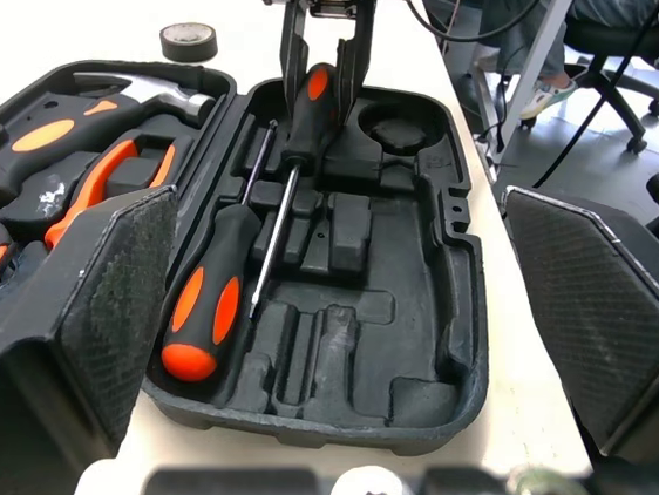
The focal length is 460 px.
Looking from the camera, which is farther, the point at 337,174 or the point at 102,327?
the point at 337,174

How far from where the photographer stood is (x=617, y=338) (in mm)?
67

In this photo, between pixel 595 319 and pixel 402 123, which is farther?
pixel 402 123

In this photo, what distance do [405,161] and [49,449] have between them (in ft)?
0.826

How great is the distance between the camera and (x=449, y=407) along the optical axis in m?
0.185

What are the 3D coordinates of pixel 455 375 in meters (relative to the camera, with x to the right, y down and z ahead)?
(0.052, 0.053, 0.190)

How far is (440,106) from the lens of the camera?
308mm

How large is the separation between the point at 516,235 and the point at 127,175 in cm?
22.6

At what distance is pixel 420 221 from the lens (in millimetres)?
262

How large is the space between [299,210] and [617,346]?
0.187 m

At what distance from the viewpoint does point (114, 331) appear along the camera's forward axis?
66 millimetres

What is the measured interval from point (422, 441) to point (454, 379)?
0.036 m

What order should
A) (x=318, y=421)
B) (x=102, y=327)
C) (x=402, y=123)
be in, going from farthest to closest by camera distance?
(x=402, y=123)
(x=318, y=421)
(x=102, y=327)

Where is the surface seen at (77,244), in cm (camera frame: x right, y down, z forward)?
(-3.7, 0.0, 6.5)

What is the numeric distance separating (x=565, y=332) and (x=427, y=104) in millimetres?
264

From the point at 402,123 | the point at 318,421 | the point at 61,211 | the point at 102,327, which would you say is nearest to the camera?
the point at 102,327

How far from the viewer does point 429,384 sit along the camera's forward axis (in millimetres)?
193

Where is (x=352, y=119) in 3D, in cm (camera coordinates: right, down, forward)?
(1.5, -8.5, 30.1)

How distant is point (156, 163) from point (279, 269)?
0.344 ft

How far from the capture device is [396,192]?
0.274 m

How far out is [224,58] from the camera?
41.6 centimetres

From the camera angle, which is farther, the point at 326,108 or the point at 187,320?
the point at 326,108

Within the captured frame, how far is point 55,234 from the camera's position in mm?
224
